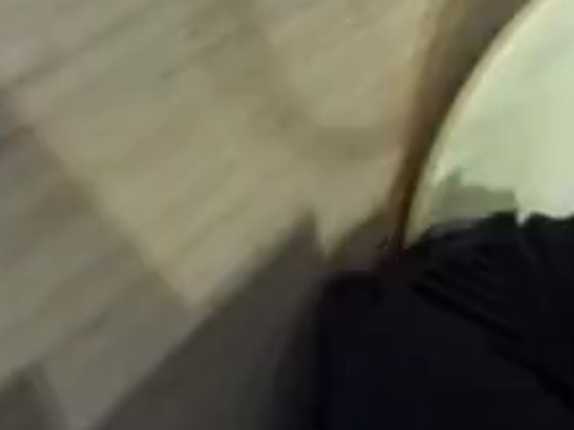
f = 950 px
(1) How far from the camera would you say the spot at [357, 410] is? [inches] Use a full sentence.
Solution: The estimated depth of the spot at [357, 410] from the camera is 5.5 inches.
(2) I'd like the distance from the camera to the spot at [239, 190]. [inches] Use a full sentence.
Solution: The image puts the spot at [239, 190] at a depth of 5.2 inches.
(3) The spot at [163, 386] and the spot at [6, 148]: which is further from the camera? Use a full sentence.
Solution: From the camera's viewpoint, the farther of the spot at [163, 386] and the spot at [6, 148] is the spot at [163, 386].
